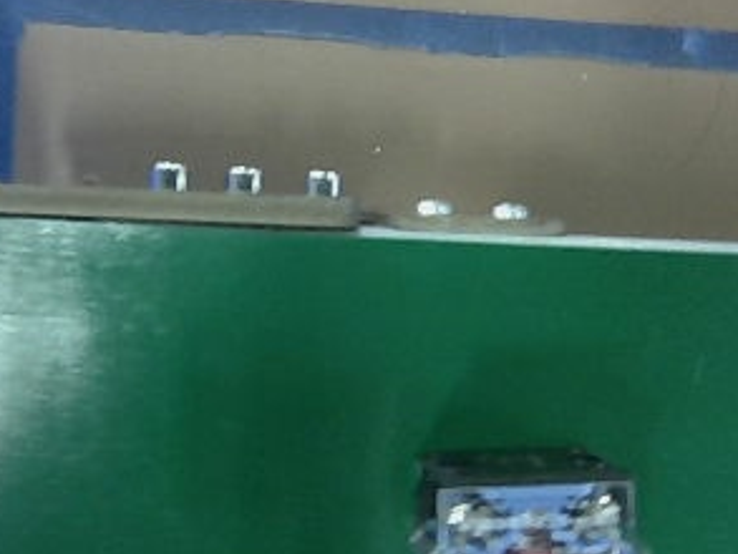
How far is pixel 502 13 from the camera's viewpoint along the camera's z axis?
0.969 feet

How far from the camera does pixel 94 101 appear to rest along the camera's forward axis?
288 millimetres

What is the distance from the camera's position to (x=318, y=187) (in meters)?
0.29

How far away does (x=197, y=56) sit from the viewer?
0.29m

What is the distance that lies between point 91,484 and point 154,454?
13 mm

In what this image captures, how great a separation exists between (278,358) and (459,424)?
1.49 inches

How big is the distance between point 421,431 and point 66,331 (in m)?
0.07

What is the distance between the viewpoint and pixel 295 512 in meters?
0.23

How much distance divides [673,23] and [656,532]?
134 millimetres

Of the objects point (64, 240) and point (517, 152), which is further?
point (517, 152)

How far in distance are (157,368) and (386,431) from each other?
0.05m

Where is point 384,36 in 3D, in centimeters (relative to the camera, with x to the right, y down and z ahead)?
(0.4, -6.1, 29.3)

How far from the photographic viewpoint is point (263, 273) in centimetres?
22.3

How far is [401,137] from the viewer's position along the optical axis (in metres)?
0.29

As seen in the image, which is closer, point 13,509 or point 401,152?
point 13,509

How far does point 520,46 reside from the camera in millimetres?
296

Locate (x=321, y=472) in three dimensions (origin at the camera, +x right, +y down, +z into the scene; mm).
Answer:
(-9, 38, 229)

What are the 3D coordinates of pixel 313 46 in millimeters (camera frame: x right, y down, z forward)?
(-14, -58, 292)

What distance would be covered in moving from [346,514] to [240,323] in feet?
0.14

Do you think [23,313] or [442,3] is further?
[442,3]

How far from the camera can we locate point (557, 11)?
0.30 metres
